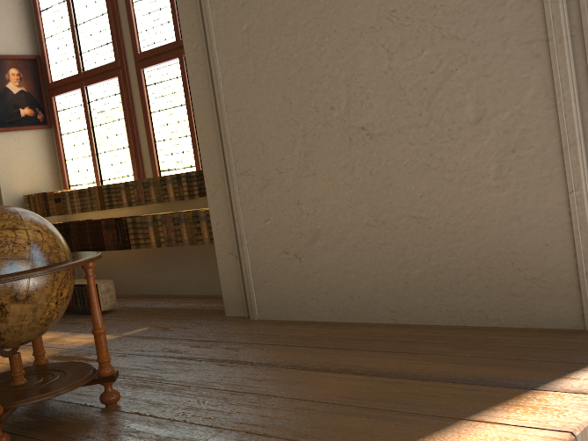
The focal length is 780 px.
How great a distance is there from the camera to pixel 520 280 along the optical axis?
5.44 metres

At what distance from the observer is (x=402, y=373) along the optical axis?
4.79 metres

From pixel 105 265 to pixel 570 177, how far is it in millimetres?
6785

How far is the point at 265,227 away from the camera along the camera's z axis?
22.7 ft

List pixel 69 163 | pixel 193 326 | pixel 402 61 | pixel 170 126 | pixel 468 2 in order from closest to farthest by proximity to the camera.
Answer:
1. pixel 468 2
2. pixel 402 61
3. pixel 193 326
4. pixel 170 126
5. pixel 69 163

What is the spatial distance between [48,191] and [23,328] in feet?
20.2

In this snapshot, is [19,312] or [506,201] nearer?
[19,312]

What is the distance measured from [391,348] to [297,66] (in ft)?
8.05

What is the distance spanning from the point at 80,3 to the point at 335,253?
540cm

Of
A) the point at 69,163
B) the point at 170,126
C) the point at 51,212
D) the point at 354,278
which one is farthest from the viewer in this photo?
the point at 69,163

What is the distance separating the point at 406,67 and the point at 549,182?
53.2 inches

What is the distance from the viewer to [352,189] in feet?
20.5

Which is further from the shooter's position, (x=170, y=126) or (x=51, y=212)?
(x=51, y=212)

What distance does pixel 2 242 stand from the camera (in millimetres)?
4555

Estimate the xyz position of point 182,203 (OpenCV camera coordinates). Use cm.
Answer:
(-131, -20, 909)

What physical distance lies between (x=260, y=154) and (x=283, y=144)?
0.28 metres

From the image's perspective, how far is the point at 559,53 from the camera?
5.02 m

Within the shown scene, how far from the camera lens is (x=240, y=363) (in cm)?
563

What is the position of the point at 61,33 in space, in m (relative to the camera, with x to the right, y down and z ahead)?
(-3.05, -2.45, 10.10)

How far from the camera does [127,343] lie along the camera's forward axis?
6.91 m

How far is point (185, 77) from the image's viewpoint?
8.61 metres

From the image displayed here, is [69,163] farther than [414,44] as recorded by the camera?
Yes

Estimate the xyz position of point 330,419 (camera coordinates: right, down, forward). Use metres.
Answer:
(0.20, 1.06, 4.17)
